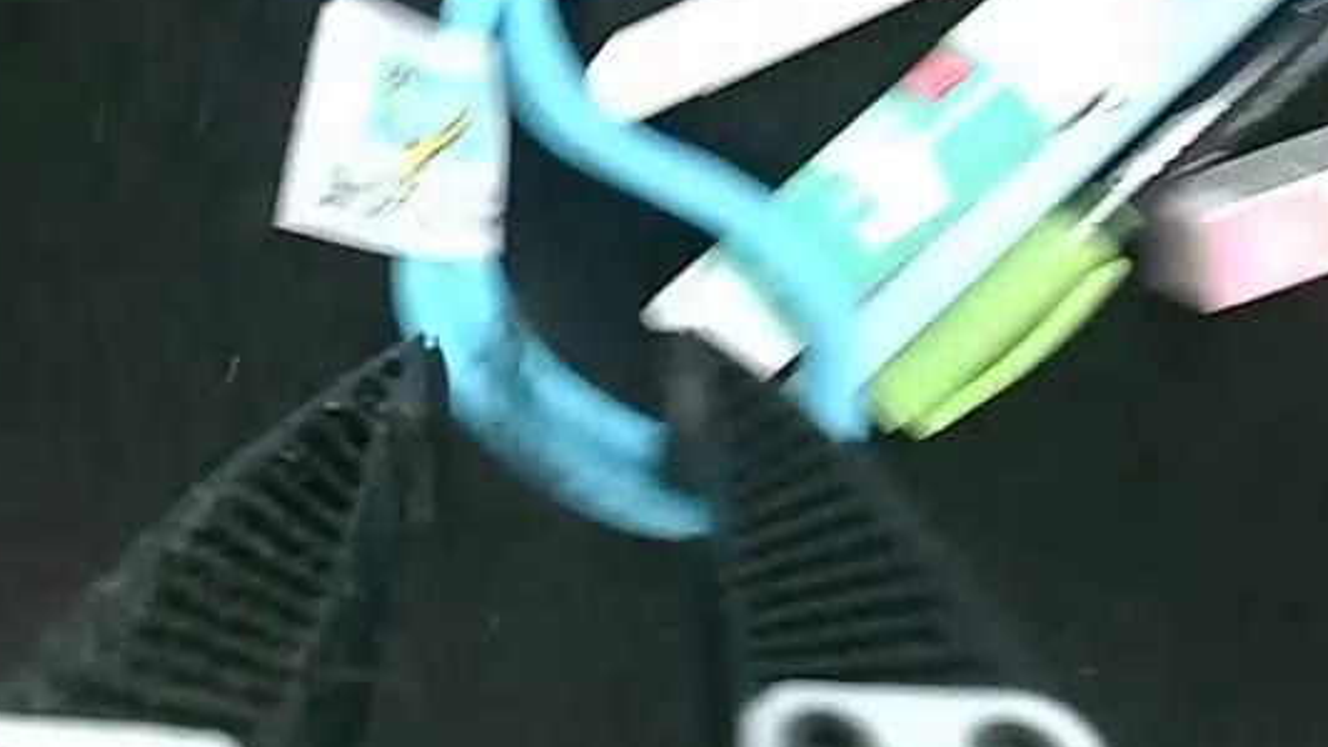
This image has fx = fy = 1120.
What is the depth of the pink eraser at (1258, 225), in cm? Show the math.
Actual span ≈ 2.1 cm
Endpoints: (1238, 159), (1279, 290)
Apparent span = √((1279 − 1238)² + (290 − 159)²) = 137 px
Distance = focal length × actual span / apparent span = 1120 × 2.1 / 137 = 17.2 cm
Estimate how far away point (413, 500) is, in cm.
12.0
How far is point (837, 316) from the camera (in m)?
0.159
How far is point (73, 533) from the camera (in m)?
0.173
